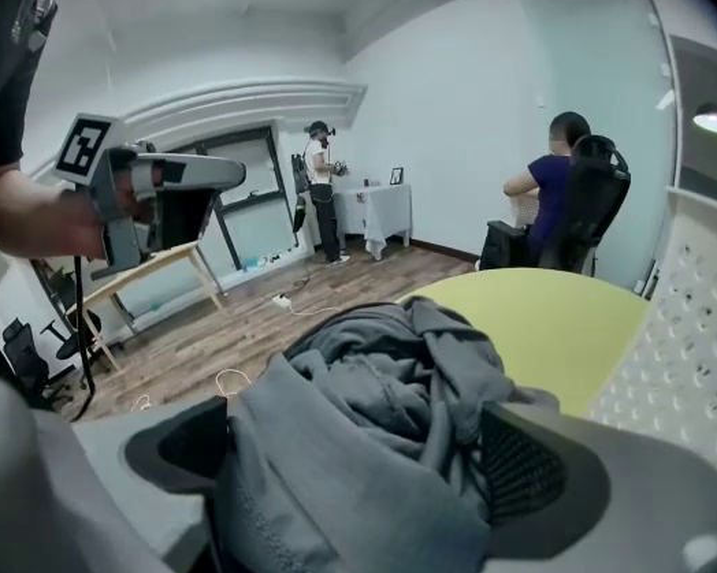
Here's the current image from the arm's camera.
I want to know how far the spot at pixel (386, 281) is from the camera. I need it in metres. Answer: 1.99
What depth would a depth sensor at the camera report for the spot at pixel (304, 223)? I need it in metres. Answer: 2.79
Which is at a greater distance from the camera, the spot at pixel (201, 349) or the spot at pixel (439, 179)? Answer: spot at pixel (439, 179)
What's the camera depth reading for the spot at pixel (260, 293)? I need it in metres. Answer: 2.13
What is the true 3D distance from the spot at pixel (260, 293) to the spot at pixel (348, 286)? I need it in metres. Answer: 0.99
depth from camera for the spot at pixel (181, 261)
I need it in metres. Answer: 2.15
